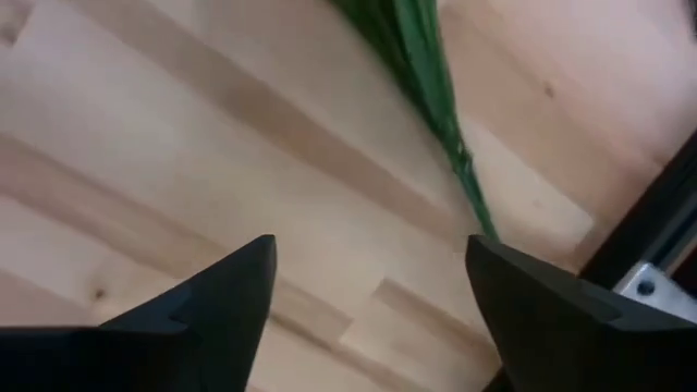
Compared with the jaws, the green stem at pixel <437, 88> is off to the right.
In the gripper's forward direction, the gap from the tips to the green stem at pixel <437, 88> measures seven centimetres.
